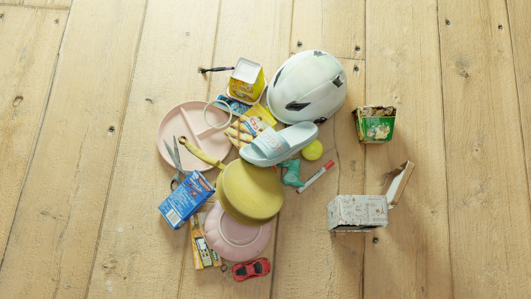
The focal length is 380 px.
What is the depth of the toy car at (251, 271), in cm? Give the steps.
Edge pixels: (232, 274), (270, 264)
Actual size across the view ≈ 10.7 cm
Size in the image = √((270 - 232)² + (274 - 264)²) = 39 px
Depth = focal length × actual size / size in the image = 380 × 10.7 / 39 = 104.3 cm
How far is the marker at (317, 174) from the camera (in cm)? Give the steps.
Edge pixels: (297, 192), (333, 161)
Actual size across the view ≈ 14.3 cm
Size in the image = √((333 - 297)² + (192 - 161)²) = 48 px
Depth = focal length × actual size / size in the image = 380 × 14.3 / 48 = 113.2 cm
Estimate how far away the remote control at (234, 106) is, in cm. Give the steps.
Edge pixels: (216, 98), (247, 111)
Actual size across the view ≈ 10.3 cm
Size in the image = √((247 - 216)² + (111 - 98)²) = 34 px
Depth = focal length × actual size / size in the image = 380 × 10.3 / 34 = 115.1 cm
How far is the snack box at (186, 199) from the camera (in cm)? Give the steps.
Edge pixels: (206, 179), (166, 220)
Actual size across the view ≈ 16.0 cm
Size in the image = √((206 - 166)² + (220 - 179)²) = 57 px
Depth = focal length × actual size / size in the image = 380 × 16.0 / 57 = 106.7 cm
